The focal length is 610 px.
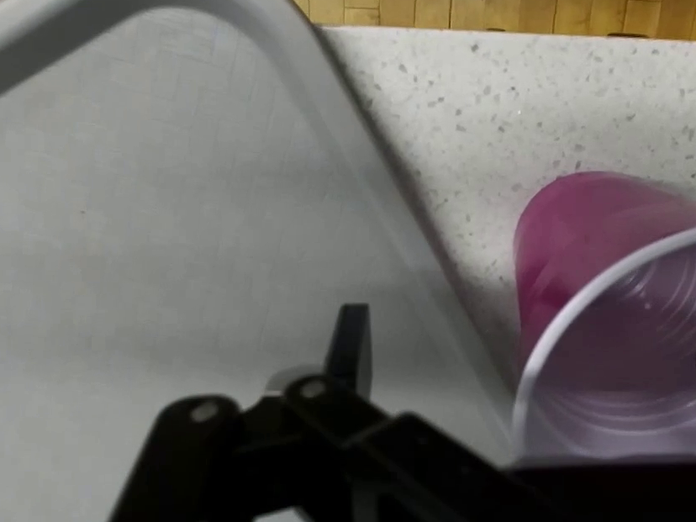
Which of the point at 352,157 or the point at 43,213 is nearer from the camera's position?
the point at 352,157

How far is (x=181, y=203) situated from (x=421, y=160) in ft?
0.301

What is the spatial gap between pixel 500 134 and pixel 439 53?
0.037 meters

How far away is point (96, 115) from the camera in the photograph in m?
0.231

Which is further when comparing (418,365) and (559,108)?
(418,365)

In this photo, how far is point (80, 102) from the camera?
23.0 centimetres

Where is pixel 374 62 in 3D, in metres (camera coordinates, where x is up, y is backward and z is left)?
(0.070, -0.217, -0.010)

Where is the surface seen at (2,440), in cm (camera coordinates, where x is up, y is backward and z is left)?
(-7.8, -28.8, 14.9)

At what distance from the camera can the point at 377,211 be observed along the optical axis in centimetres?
21.9

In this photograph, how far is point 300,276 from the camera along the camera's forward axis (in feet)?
0.810

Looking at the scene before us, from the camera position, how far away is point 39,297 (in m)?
0.260

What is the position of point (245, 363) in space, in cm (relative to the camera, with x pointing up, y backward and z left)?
(-4.3, -26.4, 4.2)

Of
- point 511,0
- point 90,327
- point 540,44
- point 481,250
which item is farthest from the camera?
point 511,0

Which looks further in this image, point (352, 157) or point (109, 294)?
point (109, 294)

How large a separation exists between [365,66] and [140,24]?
0.253 feet

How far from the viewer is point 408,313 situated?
0.248m

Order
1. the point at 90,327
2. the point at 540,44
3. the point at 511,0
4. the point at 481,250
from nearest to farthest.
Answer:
1. the point at 540,44
2. the point at 481,250
3. the point at 90,327
4. the point at 511,0

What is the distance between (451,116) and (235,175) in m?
0.083

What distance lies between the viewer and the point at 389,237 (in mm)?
223

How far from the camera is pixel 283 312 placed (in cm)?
25.3

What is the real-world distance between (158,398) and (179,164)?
0.104 metres

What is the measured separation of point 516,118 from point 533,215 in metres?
0.039

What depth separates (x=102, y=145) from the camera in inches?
9.25
